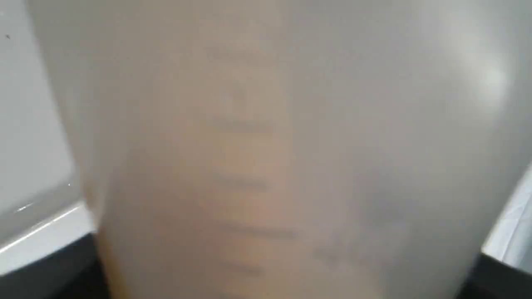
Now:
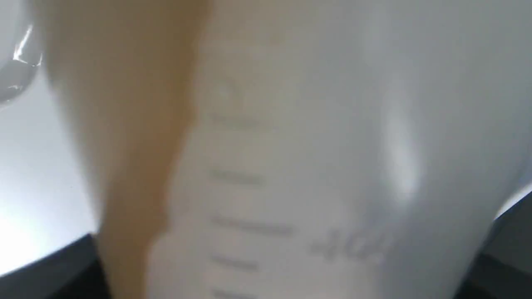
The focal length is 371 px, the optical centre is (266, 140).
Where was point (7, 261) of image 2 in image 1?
out of view
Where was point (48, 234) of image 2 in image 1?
out of view
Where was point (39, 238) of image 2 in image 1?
out of view
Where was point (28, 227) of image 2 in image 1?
out of view
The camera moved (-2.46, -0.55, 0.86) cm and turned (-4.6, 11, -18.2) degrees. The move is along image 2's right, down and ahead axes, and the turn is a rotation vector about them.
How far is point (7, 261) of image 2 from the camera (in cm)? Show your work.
Match in image 1: out of view, so can't triangulate
Estimated depth ~ 36.3 cm
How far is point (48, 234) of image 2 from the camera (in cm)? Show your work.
Match in image 1: out of view, so can't triangulate
Estimated depth ~ 40.7 cm
